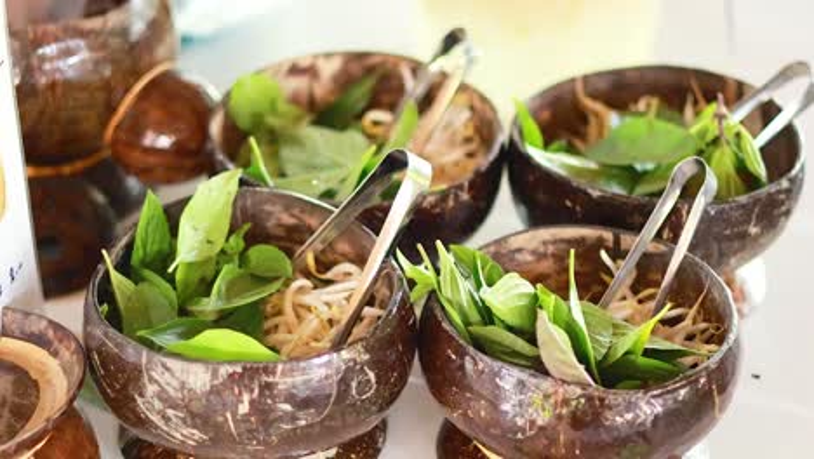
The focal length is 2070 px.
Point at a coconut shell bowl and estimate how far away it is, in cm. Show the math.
Pixel: (628, 212)
Edge pixels: (510, 136), (799, 195)
Span in pixels = √((799 − 510)² + (195 − 136)²) = 295 px
Actual span ≈ 13.1 cm
Depth = focal length × actual span / span in pixels = 2070 × 13.1 / 295 = 91.9 cm
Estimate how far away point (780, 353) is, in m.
0.946
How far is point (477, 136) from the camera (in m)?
1.000
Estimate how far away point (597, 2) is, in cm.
105.9
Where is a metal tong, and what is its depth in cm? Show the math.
Pixel: (388, 232)
Edge pixels: (331, 348), (409, 152)
Span in pixels = √((409 − 331)² + (348 − 152)²) = 211 px
Actual span ≈ 8.5 cm
Depth = focal length × actual span / span in pixels = 2070 × 8.5 / 211 = 83.4 cm
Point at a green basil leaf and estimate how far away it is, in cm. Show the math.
Pixel: (580, 322)
Edge pixels: (571, 249), (597, 381)
Span in pixels = √((597 − 571)² + (381 − 249)²) = 135 px
Actual span ≈ 5.3 cm
Depth = focal length × actual span / span in pixels = 2070 × 5.3 / 135 = 81.3 cm
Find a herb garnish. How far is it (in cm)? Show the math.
Pixel: (545, 322)
Edge pixels: (399, 263), (677, 374)
Span in pixels = √((677 − 399)² + (374 − 263)²) = 299 px
Actual span ≈ 11.9 cm
Depth = focal length × actual span / span in pixels = 2070 × 11.9 / 299 = 82.4 cm
